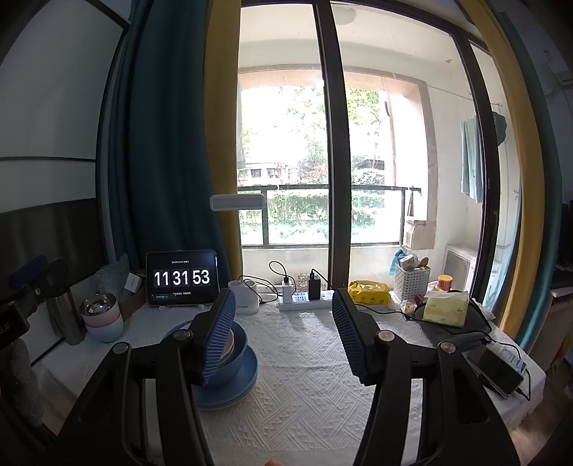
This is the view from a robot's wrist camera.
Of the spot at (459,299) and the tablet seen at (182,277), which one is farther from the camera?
The tablet seen at (182,277).
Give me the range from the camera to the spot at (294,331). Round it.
That's 0.54 m.
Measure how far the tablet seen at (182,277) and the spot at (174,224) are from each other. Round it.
It comes to 0.18 m.
